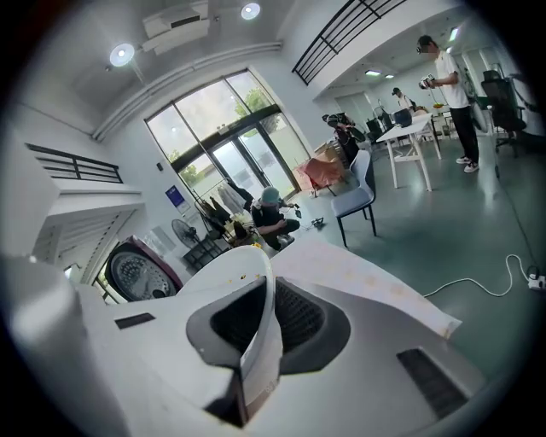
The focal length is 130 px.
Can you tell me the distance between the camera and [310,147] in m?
3.615

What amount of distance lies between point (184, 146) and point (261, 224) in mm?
3036

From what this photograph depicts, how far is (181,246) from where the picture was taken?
272.9 cm

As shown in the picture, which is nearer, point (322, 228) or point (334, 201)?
point (334, 201)

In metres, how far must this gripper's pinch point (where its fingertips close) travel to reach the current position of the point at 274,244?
1.610

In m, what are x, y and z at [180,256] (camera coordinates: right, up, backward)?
(-2.080, -0.923, -2.467)

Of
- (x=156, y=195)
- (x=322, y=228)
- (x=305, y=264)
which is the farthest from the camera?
(x=156, y=195)

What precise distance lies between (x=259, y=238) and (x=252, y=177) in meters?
1.699

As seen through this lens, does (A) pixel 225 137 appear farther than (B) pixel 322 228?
Yes

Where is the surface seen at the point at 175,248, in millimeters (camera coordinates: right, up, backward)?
(-2313, -790, -2581)

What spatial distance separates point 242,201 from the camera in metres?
2.834

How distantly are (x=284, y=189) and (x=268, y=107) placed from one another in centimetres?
257.4

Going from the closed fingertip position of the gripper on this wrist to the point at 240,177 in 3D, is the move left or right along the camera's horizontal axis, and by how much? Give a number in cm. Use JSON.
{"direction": "left", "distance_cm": 87.1}

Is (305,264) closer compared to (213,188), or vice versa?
(305,264)

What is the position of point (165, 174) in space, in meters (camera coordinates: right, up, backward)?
(-2.522, 0.967, -2.451)

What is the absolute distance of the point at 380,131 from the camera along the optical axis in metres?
3.727

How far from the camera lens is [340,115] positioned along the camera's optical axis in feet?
8.076

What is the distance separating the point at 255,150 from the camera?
3363 millimetres

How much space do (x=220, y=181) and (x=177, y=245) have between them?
6.349 ft

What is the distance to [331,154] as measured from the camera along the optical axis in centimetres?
254.3

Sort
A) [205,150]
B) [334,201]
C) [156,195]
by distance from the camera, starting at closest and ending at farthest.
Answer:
1. [334,201]
2. [156,195]
3. [205,150]

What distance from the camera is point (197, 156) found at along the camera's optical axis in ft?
9.311

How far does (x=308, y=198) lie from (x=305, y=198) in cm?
10.6

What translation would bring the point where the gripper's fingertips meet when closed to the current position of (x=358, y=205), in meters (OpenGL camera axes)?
(0.767, 0.144, -0.911)

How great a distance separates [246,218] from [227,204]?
62.5cm

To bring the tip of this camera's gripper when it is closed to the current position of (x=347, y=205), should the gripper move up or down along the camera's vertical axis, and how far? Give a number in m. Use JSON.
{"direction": "up", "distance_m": 0.151}

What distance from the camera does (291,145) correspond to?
3.686 m
